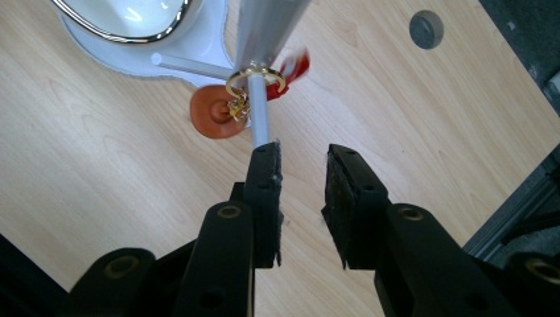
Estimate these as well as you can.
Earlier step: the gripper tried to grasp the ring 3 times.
Which is further into the scene, the spot at pixel (x=509, y=23) or the spot at pixel (x=369, y=217)?
spot at pixel (x=509, y=23)
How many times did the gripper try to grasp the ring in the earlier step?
3 times
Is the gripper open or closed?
Partly open
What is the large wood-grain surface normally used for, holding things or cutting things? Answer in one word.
Holding
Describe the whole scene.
A black two-fingered gripper is above a light wood-grain tabletop. Near its fingers are a grey rod-like stand, a gold-coloured ring, a round orange-brown piece and something red. A shiny-rimmed white object sits on a pale base at the top left, and there is a round hole in the tabletop at the top right.
Tell which is farther away: the spot at pixel (x=58, y=122) or the spot at pixel (x=443, y=221).
spot at pixel (x=443, y=221)
How far back from the lens is the orange disc at (x=214, y=111) (inches)?
11.8
